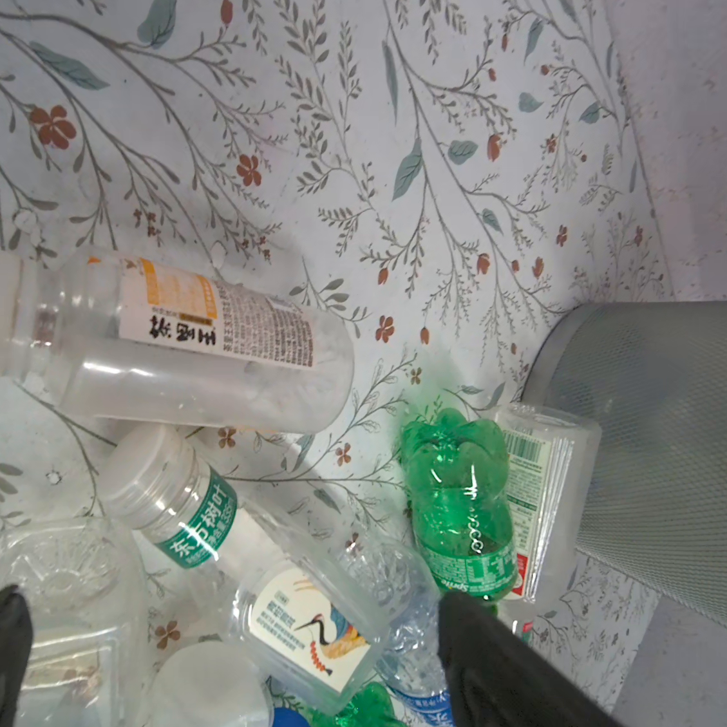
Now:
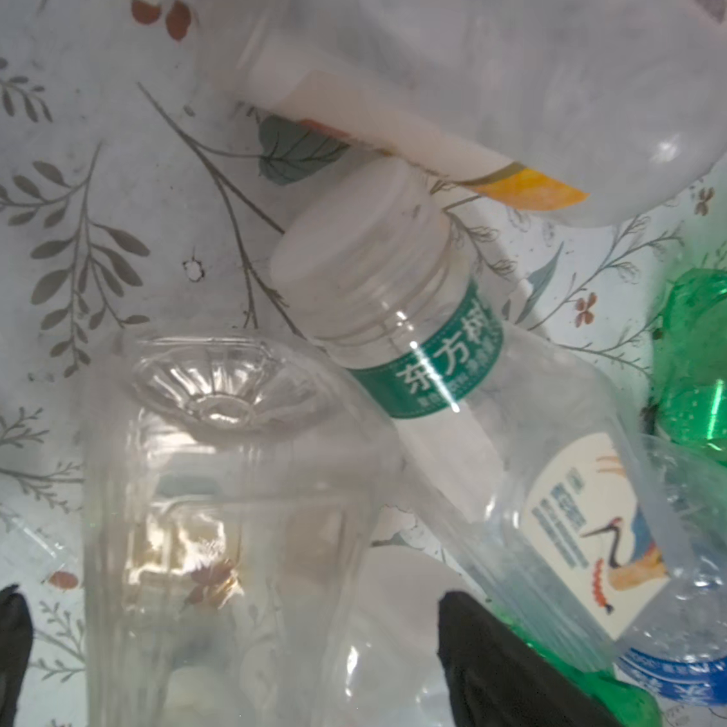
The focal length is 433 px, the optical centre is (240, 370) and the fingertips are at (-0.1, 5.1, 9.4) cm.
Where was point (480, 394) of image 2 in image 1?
[221, 552]
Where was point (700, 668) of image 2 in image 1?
[439, 699]
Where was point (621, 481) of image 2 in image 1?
[315, 593]
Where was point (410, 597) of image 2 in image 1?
[207, 679]
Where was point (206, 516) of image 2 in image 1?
[54, 649]
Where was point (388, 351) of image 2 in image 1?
[169, 531]
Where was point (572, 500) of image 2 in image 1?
[282, 609]
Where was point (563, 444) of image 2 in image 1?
[270, 577]
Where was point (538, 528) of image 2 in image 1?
[263, 630]
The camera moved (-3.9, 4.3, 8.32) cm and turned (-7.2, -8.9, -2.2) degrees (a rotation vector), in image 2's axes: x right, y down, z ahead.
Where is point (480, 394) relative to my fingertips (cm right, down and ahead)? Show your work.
Match in image 1: (221, 552)
Lens distortion: small
Without the rotation = (221, 552) rotated by (7.2, 8.9, 2.2) degrees = (282, 492)
Disparity in x = 282 - 480 = -198 px
Pixels from centre = 282 - 240 = 42 px
Depth = (focal length * move right - pixels from centre * move ahead) / disparity = (433 * (-3.9) - 42 * 8.32) / (-198) = (-1688.7 - 349.44) / (-198) = -2038.14 / (-198) = 10.3 cm
Right of the camera = (x - centre x) * depth / focal length = (480 - 240) * 10.3 / 433 = 5.7 cm
Down from the camera = (y - centre y) * depth / focal length = (394 - 370) * 10.3 / 433 = 0.6 cm
Offset = (right, down, depth) - fingertips = (5.7, 0.6, 10.3) - (-0.1, 5.1, 9.4) = (5.8, -4.5, 0.9) cm
If I closed now, would that point be between the fingertips? no
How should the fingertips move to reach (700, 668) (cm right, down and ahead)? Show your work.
Match in image 1: (439, 699)
Lens distortion: small
Without the rotation = (439, 699) rotated by (7.2, 8.9, 2.2) degrees = (493, 651)
Disparity in x = 493 - 700 = -207 px
Pixels from centre = 493 - 240 = 253 px
Depth = (focal length * move right - pixels from centre * move ahead) / disparity = (433 * (-3.9) - 253 * 8.32) / (-207) = (-1688.7 - 2104.96) / (-207) = -3793.66 / (-207) = 18.3 cm
Right of the camera ~ 19.6 cm
Down from the camera ~ 11.7 cm
Offset = (right, down, depth) - fingertips = (19.6, 11.7, 18.3) - (-0.1, 5.1, 9.4) = (19.7, 6.6, 8.9) cm
If I closed now, would that point be between the fingertips? no
